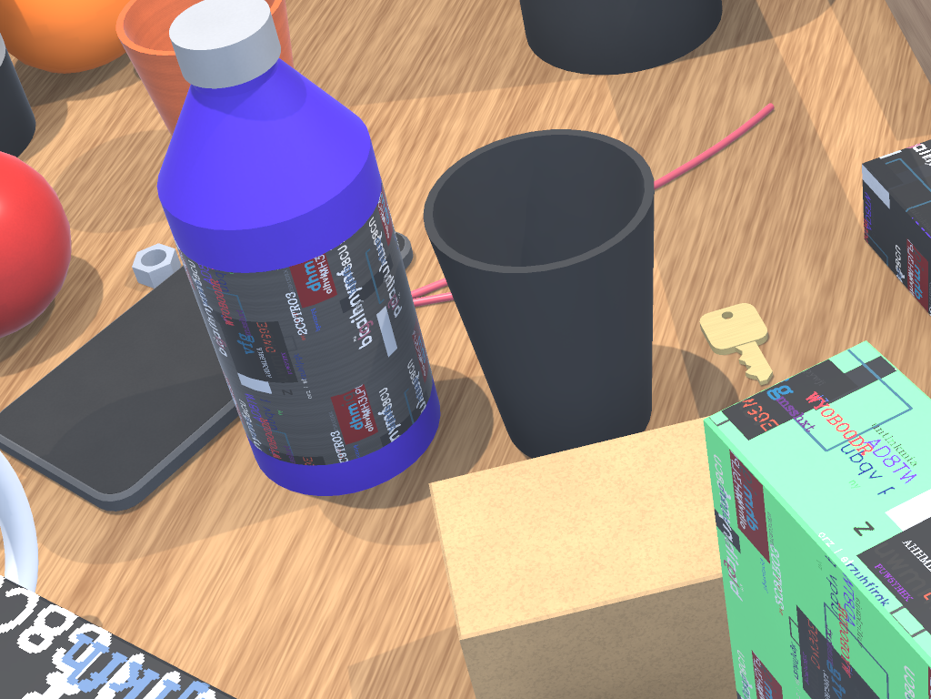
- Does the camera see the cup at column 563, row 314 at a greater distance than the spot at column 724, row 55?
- no
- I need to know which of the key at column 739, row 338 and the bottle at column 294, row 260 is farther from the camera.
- the key
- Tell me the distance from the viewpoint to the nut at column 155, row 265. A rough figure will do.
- about 68 centimeters
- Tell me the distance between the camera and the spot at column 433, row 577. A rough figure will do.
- about 55 centimeters
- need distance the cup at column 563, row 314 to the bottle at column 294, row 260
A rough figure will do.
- about 8 centimeters
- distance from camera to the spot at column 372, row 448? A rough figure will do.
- about 57 centimeters
